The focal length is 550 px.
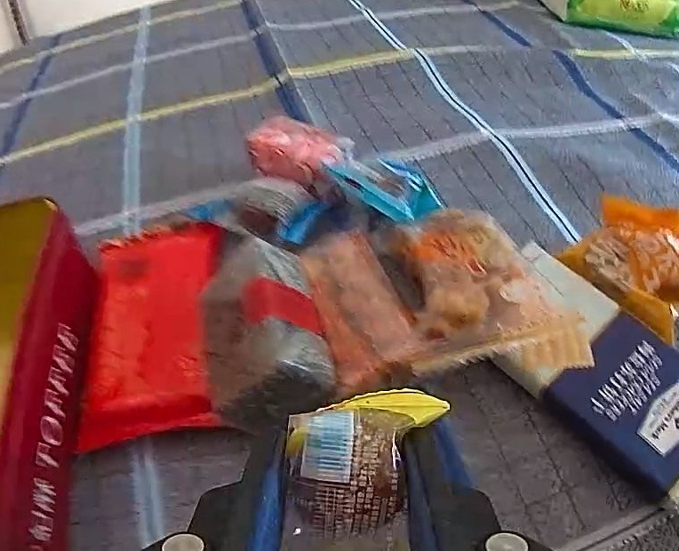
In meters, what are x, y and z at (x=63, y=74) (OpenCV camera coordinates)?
(-0.253, -0.188, 0.434)

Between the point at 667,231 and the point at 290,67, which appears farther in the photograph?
the point at 290,67

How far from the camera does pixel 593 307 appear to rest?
0.20 metres

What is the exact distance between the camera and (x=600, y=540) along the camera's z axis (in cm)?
15.2

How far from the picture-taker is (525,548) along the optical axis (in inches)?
2.77

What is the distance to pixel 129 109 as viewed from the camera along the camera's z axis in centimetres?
36.4

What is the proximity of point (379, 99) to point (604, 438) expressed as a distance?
25.5 cm

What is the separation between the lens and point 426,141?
0.31 meters

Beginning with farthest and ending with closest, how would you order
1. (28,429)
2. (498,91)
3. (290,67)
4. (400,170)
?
(290,67)
(498,91)
(400,170)
(28,429)

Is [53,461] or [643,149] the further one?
[643,149]

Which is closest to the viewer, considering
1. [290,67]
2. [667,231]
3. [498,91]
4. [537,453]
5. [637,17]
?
[537,453]

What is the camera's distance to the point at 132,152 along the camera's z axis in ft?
1.06

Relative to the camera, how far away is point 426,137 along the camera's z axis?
0.31 meters

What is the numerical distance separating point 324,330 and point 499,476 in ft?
0.27

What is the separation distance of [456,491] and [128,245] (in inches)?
8.27

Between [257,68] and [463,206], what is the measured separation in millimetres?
210

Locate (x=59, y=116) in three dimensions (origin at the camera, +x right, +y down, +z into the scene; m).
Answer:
(-0.217, -0.125, 0.373)

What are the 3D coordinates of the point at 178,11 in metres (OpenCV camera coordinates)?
(-0.170, -0.282, 0.515)

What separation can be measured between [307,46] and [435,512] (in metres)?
0.40

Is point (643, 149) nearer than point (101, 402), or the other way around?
point (101, 402)

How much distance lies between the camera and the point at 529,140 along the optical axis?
0.30 m

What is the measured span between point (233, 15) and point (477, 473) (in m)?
0.47

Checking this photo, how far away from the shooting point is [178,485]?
176mm
